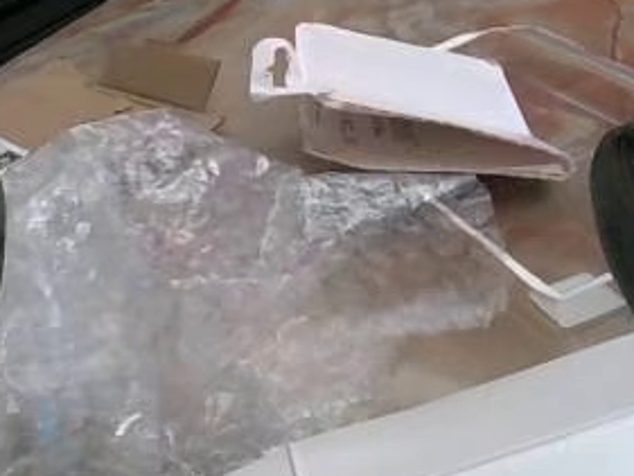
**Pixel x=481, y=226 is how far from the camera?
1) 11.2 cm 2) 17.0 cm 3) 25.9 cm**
3

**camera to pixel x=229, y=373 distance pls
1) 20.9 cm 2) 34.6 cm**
1

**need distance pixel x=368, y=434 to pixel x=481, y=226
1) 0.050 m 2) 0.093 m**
2

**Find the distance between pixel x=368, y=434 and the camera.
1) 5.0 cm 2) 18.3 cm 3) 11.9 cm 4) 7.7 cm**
2

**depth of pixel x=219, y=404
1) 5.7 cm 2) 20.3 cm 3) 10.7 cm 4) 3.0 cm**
2

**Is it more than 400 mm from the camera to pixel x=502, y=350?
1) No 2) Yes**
1

